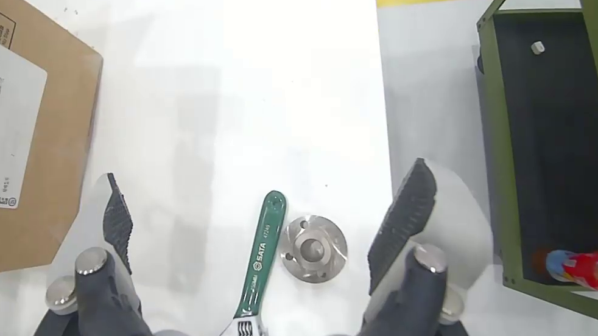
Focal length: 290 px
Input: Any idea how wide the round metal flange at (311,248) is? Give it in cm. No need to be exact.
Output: About 6 cm.
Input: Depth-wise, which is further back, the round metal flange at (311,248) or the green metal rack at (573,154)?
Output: The green metal rack, by depth.
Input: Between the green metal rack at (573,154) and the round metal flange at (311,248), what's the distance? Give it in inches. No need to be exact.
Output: roughly 31 in
